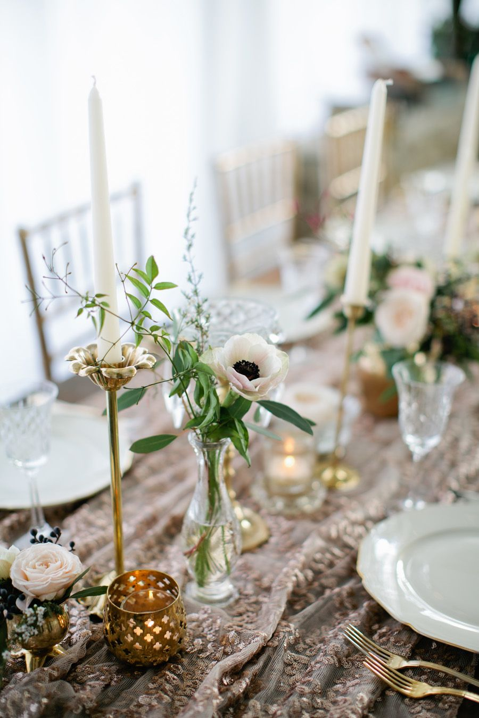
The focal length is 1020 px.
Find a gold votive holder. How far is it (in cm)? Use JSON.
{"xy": [144, 617], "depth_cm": 83.2}
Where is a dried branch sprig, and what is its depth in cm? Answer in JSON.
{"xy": [193, 280], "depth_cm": 87.8}
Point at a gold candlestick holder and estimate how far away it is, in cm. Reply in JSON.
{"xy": [110, 387], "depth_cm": 83.4}
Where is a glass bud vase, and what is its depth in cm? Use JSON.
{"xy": [211, 529], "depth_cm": 91.2}
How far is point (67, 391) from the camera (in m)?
1.34
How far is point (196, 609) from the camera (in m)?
0.93
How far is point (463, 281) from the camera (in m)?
1.24
